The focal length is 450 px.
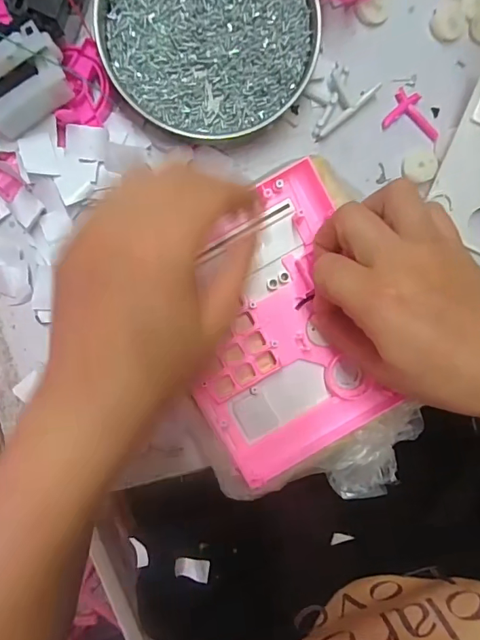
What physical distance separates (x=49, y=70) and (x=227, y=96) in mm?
111

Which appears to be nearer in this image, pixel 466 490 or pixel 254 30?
pixel 254 30

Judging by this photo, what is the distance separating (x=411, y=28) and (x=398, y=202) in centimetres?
16.5

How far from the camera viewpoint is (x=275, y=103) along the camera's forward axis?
1.013 ft

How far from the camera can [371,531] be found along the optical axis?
409mm

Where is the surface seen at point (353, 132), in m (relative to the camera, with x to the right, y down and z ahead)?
(0.079, -0.130, 0.327)

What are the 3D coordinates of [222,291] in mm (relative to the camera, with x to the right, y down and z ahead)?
(-8, -12, 199)

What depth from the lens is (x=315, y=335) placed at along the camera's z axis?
295 mm

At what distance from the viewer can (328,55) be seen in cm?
32.3

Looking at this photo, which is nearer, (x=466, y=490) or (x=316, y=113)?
(x=316, y=113)

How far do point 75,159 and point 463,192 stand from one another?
0.866 feet

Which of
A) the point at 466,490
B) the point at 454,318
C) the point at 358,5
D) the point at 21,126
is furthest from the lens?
the point at 466,490

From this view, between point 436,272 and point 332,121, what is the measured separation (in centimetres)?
14.7

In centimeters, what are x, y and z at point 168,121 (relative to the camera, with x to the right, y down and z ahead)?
(-4.7, -12.9, 30.4)

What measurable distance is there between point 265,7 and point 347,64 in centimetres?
6.6

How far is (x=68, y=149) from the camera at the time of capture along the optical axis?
297mm

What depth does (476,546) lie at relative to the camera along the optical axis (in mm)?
363

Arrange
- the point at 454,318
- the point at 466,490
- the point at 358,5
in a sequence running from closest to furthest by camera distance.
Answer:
the point at 454,318
the point at 358,5
the point at 466,490

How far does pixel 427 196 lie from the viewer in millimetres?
328

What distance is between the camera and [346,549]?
40.8cm

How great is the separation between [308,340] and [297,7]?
0.211 m

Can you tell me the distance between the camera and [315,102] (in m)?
0.322

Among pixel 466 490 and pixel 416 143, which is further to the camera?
pixel 466 490
